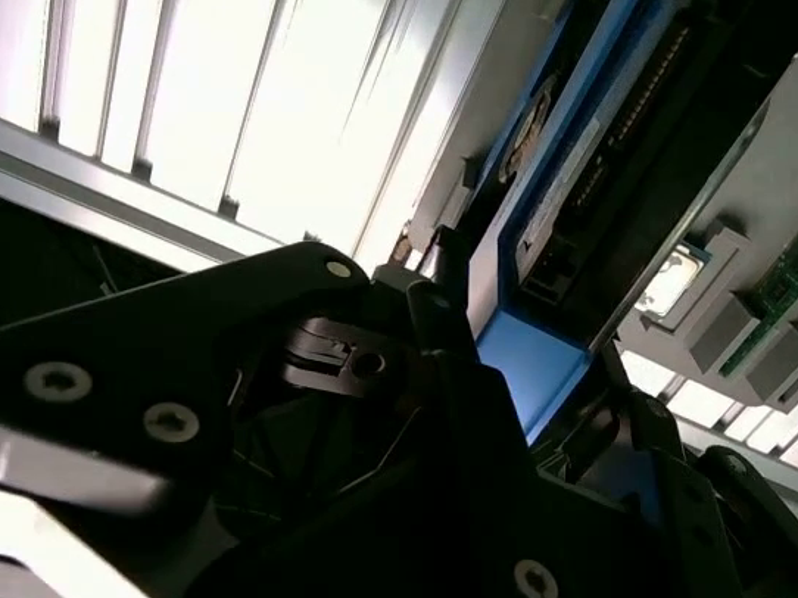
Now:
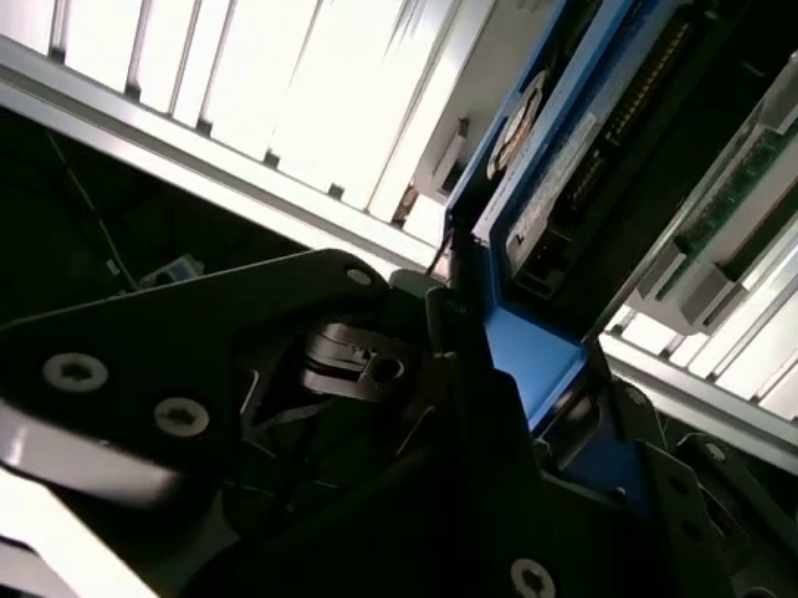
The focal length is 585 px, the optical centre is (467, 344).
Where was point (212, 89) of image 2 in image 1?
[146, 120]
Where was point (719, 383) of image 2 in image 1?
[784, 458]
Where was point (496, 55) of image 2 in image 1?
[514, 69]
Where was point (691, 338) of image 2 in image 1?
[753, 408]
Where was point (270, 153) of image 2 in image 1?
[226, 201]
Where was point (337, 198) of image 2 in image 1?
hidden
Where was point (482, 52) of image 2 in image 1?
[494, 65]
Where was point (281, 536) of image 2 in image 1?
on the gripper
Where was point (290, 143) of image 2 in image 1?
[250, 186]
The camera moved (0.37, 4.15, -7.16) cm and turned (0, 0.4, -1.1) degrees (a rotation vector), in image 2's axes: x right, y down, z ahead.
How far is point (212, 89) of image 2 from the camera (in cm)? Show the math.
Match in image 1: (146, 120)
Lens distortion: small
With the camera's turn undone = (146, 120) rotated by (0, -0.4, 1.1) degrees = (145, 113)
Parallax in x = 145 − 212 = -67 px
Pixels from centre = 145 − 467 = -322 px
Depth = (focal length × move right − pixels from centre × move ahead) ÷ parallax = (585 × 0.37 − (-322) × (-7.16)) ÷ (-67) = (216.45 − 2305.52) ÷ (-67) = -2089.07 ÷ (-67) = 31.2 cm
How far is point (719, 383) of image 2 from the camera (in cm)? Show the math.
Match in image 1: (784, 458)
Lens distortion: small
With the camera's turn undone = (784, 458) rotated by (0, -0.4, 1.1) degrees = (777, 464)
Parallax in y = 464 − 383 = 81 px
Pixels from centre = 464 − 344 = 120 px
Depth = (focal length × move down − pixels from centre × move ahead) ÷ parallax = (585 × 4.15 − 120 × (-7.16)) ÷ 81 = (2427.75 − (-859.2)) ÷ 81 = 3286.95 ÷ 81 = 40.6 cm
